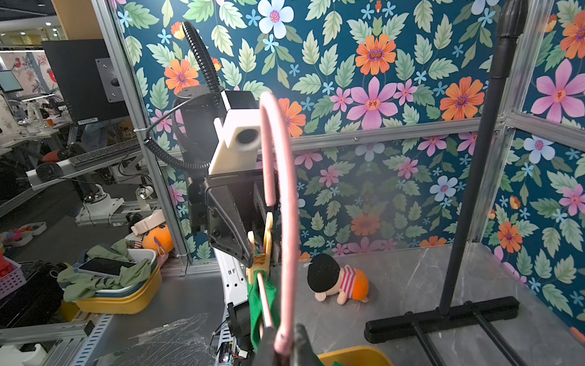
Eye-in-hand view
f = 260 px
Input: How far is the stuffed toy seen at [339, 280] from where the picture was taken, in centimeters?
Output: 74.2 cm
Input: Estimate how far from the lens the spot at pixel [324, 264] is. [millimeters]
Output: 760 mm
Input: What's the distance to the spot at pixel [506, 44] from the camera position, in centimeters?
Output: 40.6 cm
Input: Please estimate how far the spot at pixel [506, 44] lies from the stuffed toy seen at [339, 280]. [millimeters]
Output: 589 mm
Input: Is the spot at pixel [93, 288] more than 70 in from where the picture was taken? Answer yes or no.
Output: No
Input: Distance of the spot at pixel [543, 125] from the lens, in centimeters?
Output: 68.0 cm
